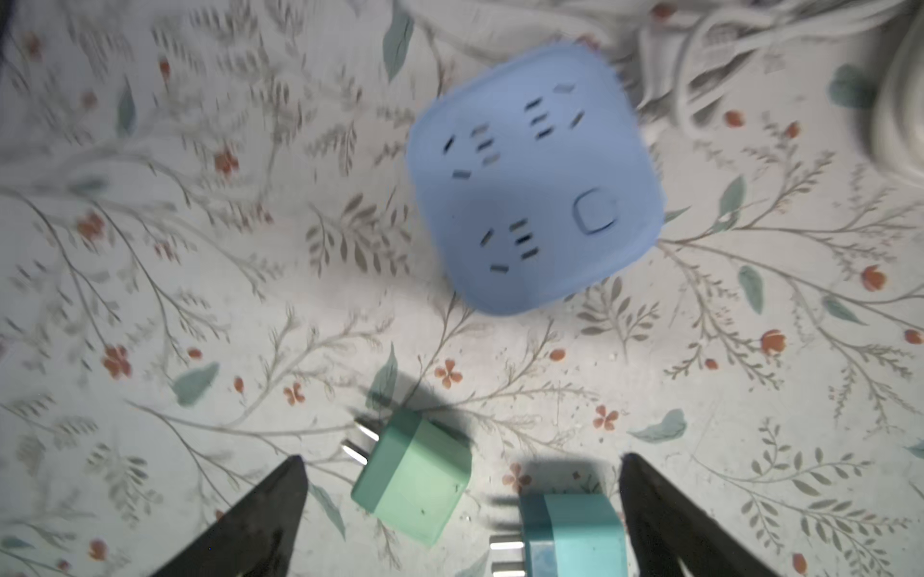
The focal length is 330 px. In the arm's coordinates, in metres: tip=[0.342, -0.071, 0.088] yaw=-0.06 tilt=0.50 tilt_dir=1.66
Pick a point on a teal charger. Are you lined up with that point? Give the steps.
Teal charger: at (572, 539)
Spot straight below the gripper: (471, 394)
Error right in the image ~ 0.045 m
Error up in the image ~ -0.049 m
Image right, in the arm's axes = (cos(yaw), sin(yaw)) = (cos(-0.06), sin(-0.06)) = (0.998, -0.060)
Image up, in the arm's axes = (-sin(yaw), cos(yaw)) = (0.060, 0.998)
Move = error right * image right + error up * image up = 0.045 * (0.998, -0.060) + (-0.049) * (0.060, 0.998) = (0.042, -0.052) m
Goal = tip + move = (0.342, -0.071) + (0.042, -0.052) = (0.384, -0.123) m
Distance to move = sqrt(0.042**2 + (-0.052)**2) = 0.067 m
Lined up (within 0.02 m)? 0.067 >= 0.02, so no
